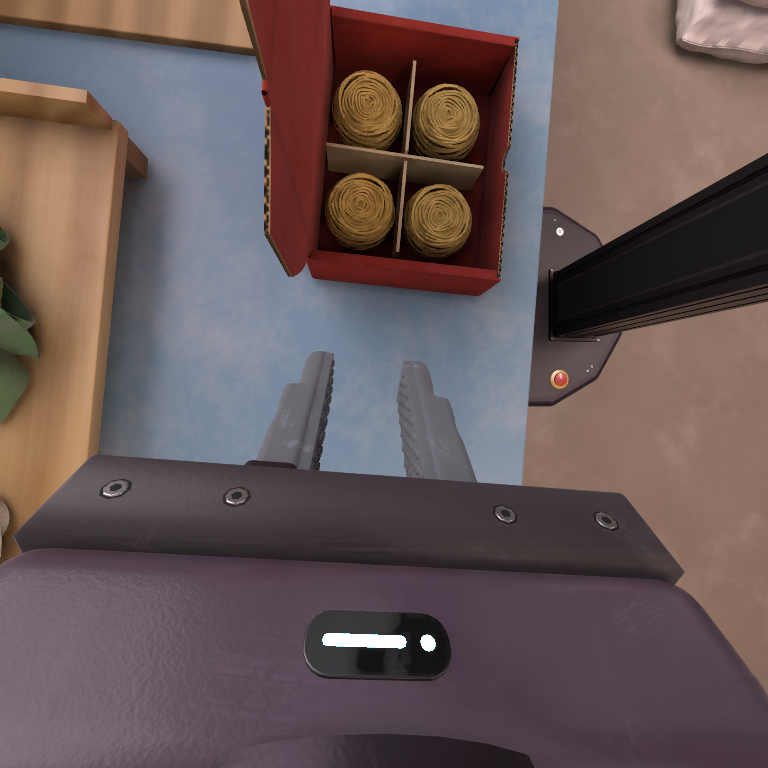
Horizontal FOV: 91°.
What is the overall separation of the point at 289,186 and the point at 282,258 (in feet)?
0.136

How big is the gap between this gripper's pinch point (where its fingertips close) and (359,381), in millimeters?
217

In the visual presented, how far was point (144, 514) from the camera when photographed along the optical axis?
62mm

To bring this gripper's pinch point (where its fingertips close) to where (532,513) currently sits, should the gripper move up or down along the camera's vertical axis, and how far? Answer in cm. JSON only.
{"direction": "down", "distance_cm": 2.9}

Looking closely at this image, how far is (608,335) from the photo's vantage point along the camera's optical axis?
37.67 inches

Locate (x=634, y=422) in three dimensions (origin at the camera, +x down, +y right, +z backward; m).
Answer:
(0.127, 0.828, -1.240)

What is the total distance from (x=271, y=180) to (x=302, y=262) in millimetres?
112

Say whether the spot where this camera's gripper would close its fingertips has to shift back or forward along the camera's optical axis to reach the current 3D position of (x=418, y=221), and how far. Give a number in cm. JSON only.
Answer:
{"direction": "forward", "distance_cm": 18.7}

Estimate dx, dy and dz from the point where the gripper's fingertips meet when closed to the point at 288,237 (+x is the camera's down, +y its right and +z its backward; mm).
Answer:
(-83, -49, -57)

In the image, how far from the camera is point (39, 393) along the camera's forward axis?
30.2 cm

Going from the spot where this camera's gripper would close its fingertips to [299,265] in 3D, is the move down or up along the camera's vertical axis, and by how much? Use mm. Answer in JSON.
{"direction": "up", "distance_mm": 82}

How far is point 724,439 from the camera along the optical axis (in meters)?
1.269

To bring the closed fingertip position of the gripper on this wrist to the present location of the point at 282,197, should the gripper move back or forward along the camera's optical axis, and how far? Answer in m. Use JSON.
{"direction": "forward", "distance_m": 0.033}

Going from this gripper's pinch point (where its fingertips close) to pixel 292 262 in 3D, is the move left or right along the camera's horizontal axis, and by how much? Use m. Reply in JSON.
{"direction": "left", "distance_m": 0.051}

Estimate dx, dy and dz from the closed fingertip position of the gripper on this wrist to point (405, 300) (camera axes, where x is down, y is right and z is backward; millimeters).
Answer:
(-83, 30, -222)

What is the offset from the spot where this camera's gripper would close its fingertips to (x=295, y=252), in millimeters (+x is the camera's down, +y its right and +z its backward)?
(-84, -51, -85)

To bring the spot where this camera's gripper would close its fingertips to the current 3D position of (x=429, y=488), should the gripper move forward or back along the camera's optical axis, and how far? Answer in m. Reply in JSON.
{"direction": "back", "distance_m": 0.088}

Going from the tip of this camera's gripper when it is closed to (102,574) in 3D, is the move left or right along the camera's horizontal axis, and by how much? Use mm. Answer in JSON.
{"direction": "left", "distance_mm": 32}

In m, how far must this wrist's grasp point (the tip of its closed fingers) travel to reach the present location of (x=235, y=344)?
0.251
